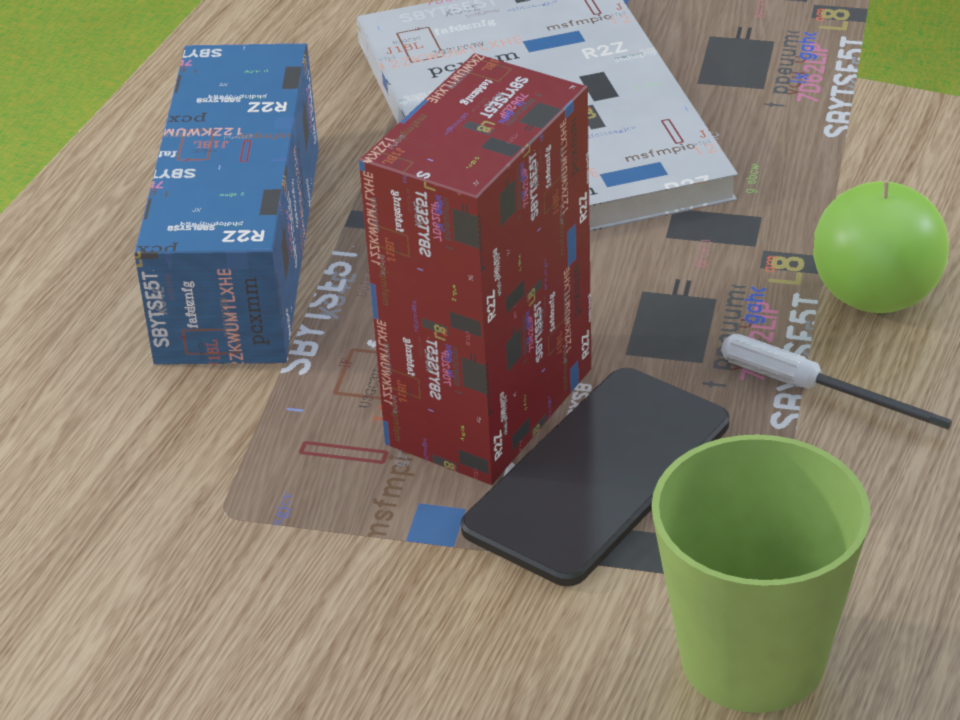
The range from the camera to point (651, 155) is 1298 mm.
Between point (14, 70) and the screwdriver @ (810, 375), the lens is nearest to the screwdriver @ (810, 375).
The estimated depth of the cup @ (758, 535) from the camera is 1029 mm.
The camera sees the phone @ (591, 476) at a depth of 1112 mm.
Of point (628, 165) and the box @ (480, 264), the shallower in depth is the box @ (480, 264).
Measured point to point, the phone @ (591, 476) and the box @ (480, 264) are 137 mm apart.
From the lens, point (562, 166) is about 1077 mm away.
